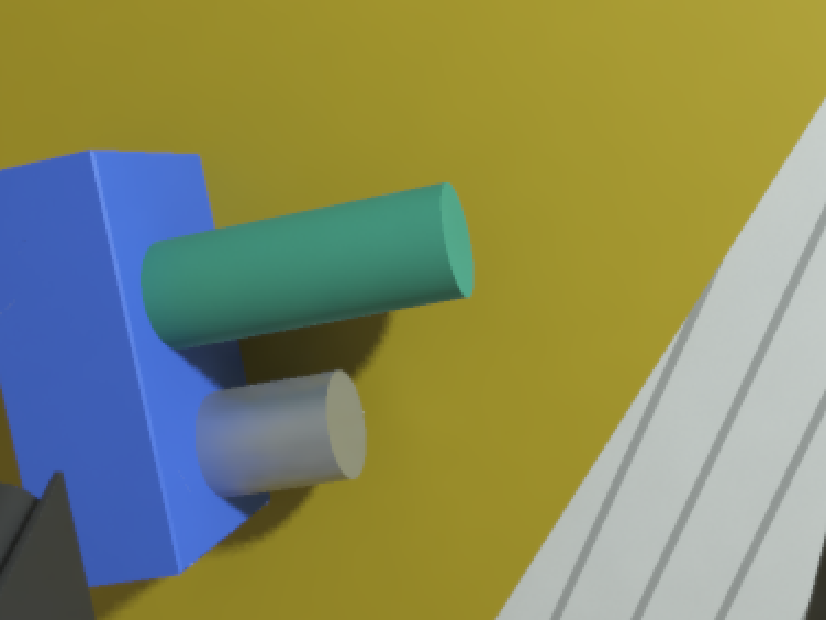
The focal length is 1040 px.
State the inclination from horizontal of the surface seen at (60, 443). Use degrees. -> 0°
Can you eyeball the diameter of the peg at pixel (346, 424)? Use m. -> 0.020 m
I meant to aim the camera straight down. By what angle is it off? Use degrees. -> 16°
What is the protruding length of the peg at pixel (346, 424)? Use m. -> 0.025 m
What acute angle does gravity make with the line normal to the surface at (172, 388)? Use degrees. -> 90°
